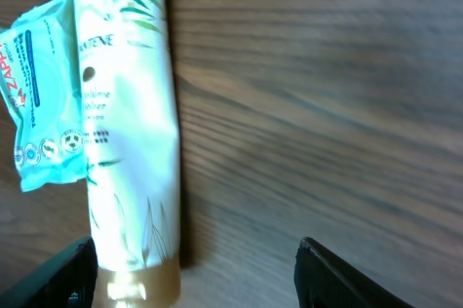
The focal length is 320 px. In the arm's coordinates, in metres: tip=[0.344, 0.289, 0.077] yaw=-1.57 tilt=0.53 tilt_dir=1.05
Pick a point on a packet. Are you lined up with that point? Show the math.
Packet: pixel (28, 50)
Spot straight below the gripper: (266, 182)
Gap right in the image ≈ -0.146 m
Gap up in the image ≈ 0.072 m
Image right, in the arm's axes = (cos(yaw), sin(yaw)) = (cos(-1.57), sin(-1.57)) = (0.001, -1.000)
Image up, in the arm's axes = (-sin(yaw), cos(yaw)) = (1.000, 0.001)
Move = gap right × image right + gap up × image up = -0.146 × (0.001, -1.000) + 0.072 × (1.000, 0.001) = (0.072, 0.146) m
Target = tip + move = (0.344, 0.289) + (0.072, 0.146) = (0.416, 0.435) m
Length of the move = √(0.072² + 0.146²) = 0.163 m
Lined up (within 0.02 m)? 0.163 ≥ 0.02, so no
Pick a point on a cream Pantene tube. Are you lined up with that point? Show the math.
Cream Pantene tube: pixel (129, 97)
Spot straight below the gripper: (266, 182)
Gap right in the image ≈ -0.064 m
Gap up in the image ≈ 0.044 m
Image right, in the arm's axes = (cos(yaw), sin(yaw)) = (cos(-1.57), sin(-1.57)) = (0.001, -1.000)
Image up, in the arm's axes = (-sin(yaw), cos(yaw)) = (1.000, 0.001)
Move = gap right × image right + gap up × image up = -0.064 × (0.001, -1.000) + 0.044 × (1.000, 0.001) = (0.044, 0.064) m
Target = tip + move = (0.344, 0.289) + (0.044, 0.064) = (0.388, 0.353) m
Length of the move = √(0.044² + 0.064²) = 0.078 m
Lined up (within 0.02 m)? 0.078 ≥ 0.02, so no
